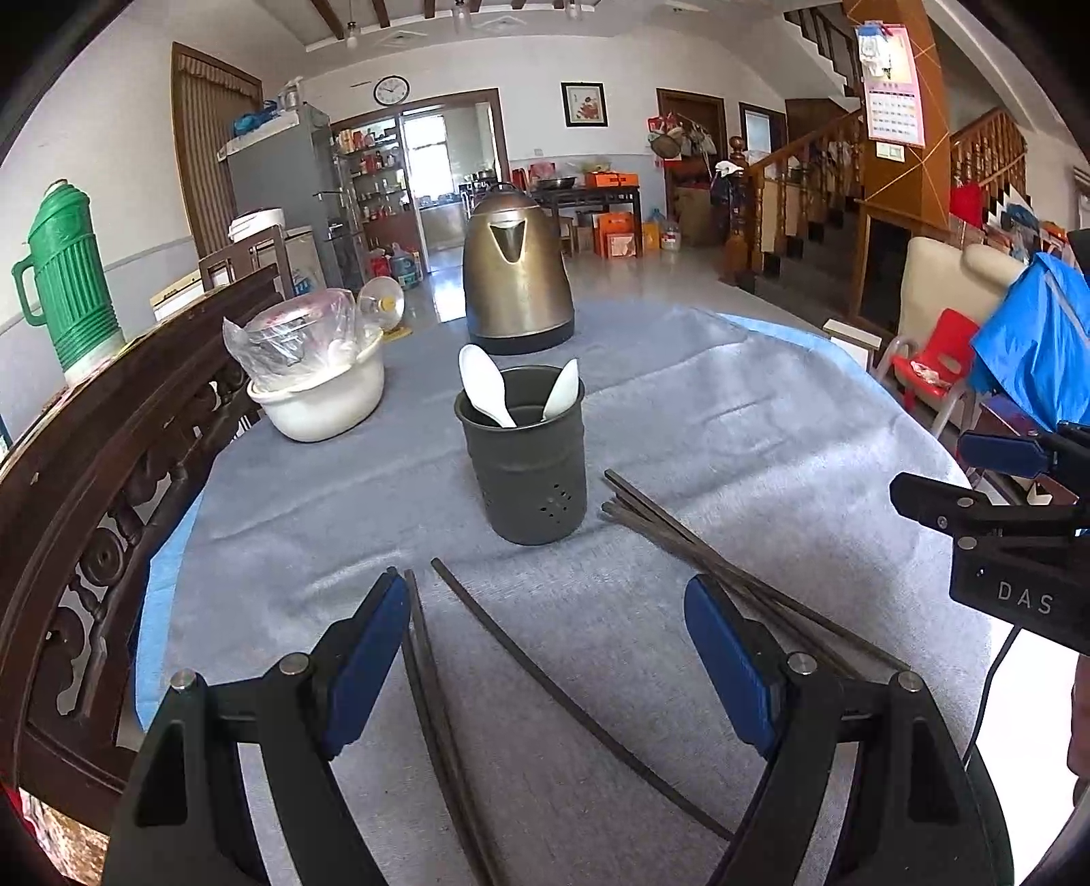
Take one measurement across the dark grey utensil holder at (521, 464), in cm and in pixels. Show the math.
True size ≈ 12.2 cm
Edge pixels: (510, 369), (560, 538)
Size in the image = sqrt((560 - 510)^2 + (538 - 369)^2) = 176 px
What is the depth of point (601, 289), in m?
2.817
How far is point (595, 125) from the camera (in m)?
3.385
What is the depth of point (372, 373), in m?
0.444
